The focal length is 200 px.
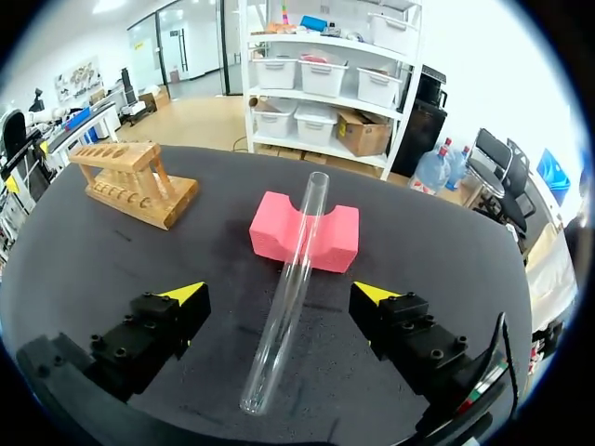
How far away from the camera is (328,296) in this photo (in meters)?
0.147

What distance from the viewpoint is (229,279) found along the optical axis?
15.4 centimetres

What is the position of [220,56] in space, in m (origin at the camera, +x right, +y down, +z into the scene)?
(-1.075, -2.675, 2.334)

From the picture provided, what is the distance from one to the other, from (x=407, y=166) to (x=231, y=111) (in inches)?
89.47

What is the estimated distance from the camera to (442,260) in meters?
0.165

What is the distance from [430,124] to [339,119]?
744 millimetres

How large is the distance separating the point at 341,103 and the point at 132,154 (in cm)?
128.5

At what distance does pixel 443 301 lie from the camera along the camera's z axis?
0.135 m

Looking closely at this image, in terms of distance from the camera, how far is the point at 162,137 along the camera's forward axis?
77.34 inches

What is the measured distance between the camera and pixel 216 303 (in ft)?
0.457

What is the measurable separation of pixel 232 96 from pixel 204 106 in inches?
22.54

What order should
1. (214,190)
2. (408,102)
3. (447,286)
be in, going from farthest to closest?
(408,102) > (214,190) > (447,286)

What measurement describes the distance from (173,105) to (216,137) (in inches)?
82.69

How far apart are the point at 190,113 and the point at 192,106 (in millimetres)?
388

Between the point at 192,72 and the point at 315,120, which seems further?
the point at 192,72

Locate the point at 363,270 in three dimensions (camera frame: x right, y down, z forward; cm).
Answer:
(7.0, 4.9, 16.1)

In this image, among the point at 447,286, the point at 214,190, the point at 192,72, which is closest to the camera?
the point at 447,286

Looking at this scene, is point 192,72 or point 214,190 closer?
point 214,190

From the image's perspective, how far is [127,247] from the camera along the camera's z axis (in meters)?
0.164

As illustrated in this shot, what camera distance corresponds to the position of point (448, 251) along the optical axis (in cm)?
17.2

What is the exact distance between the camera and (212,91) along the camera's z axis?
9.825ft

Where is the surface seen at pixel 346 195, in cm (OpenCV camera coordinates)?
(7.1, -2.4, 22.2)

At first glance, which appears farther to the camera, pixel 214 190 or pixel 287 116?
pixel 287 116
